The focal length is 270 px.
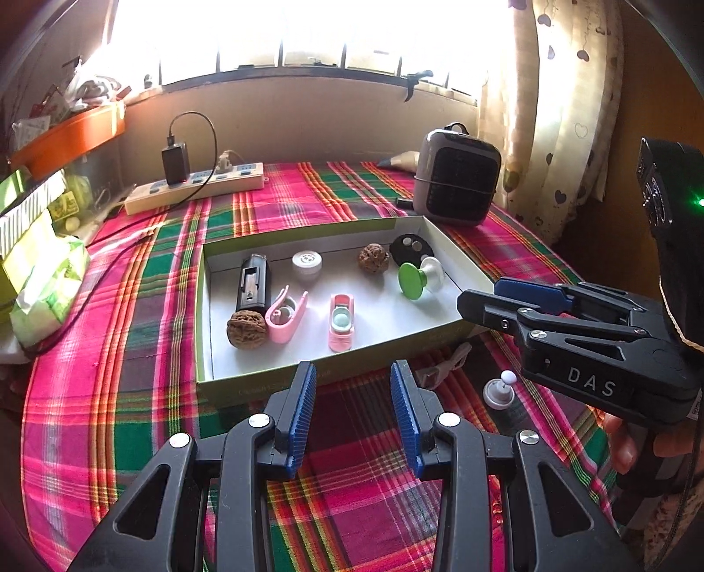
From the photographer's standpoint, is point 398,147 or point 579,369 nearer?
point 579,369

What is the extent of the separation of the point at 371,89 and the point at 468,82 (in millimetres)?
300

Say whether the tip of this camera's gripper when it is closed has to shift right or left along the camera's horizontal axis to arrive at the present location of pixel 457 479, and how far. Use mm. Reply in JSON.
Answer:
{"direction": "right", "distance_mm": 26}

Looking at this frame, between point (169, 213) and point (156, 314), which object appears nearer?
point (156, 314)

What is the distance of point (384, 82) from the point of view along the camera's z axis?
474 millimetres

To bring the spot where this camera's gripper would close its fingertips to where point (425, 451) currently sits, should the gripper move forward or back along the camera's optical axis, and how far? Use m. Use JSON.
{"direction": "back", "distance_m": 0.062}

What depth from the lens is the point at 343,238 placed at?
0.895 ft

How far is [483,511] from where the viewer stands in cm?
4.1

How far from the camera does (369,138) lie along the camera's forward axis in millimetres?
566

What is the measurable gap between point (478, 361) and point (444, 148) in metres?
0.253

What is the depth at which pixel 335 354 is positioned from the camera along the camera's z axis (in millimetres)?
151

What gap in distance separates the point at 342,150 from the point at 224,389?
1.948ft

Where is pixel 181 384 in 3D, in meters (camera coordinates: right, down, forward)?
(-0.122, 0.061, 0.159)

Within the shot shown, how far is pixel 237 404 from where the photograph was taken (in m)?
0.156

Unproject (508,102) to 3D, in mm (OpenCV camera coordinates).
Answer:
(330, -416, 387)

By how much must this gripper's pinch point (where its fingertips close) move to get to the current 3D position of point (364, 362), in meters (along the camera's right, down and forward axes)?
(0.008, 0.005, 0.039)

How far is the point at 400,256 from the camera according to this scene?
10.48 inches

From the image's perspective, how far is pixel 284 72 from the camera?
0.411 metres

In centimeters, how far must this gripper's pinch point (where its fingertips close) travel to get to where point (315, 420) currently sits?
5.5

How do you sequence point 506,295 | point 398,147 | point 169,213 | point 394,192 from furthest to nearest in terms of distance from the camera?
point 398,147 → point 394,192 → point 169,213 → point 506,295

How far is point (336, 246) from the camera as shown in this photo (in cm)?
27.6

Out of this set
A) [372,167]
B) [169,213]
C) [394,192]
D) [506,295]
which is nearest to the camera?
[506,295]

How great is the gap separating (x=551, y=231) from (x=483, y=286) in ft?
2.765

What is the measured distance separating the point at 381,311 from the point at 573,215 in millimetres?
990

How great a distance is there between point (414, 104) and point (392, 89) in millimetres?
69

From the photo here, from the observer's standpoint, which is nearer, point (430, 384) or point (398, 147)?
point (430, 384)

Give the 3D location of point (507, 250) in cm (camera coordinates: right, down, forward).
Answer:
(22.6, -7.1, 34.2)
